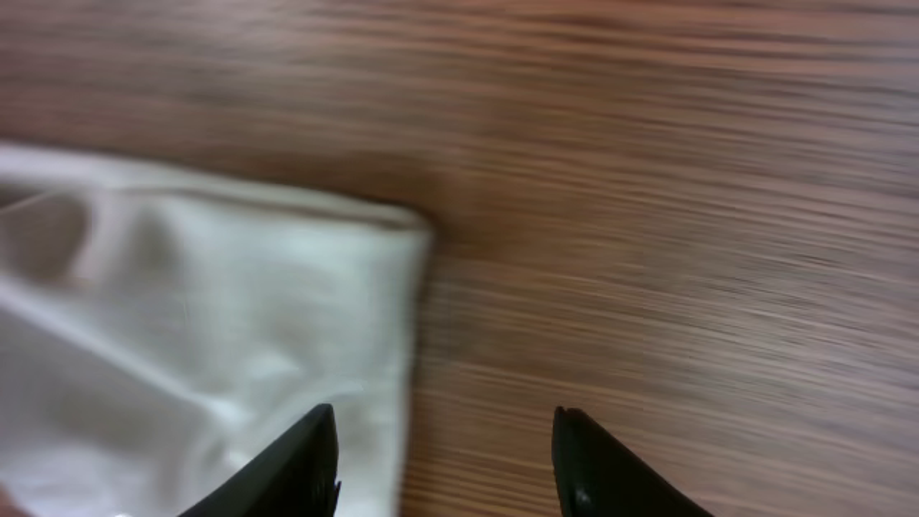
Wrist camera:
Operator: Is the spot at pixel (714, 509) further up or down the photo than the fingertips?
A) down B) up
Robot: A
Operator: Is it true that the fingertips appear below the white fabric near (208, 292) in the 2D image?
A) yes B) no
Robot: A
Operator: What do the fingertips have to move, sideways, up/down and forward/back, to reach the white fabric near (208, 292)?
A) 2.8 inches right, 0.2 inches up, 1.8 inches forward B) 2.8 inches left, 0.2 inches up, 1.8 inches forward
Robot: B
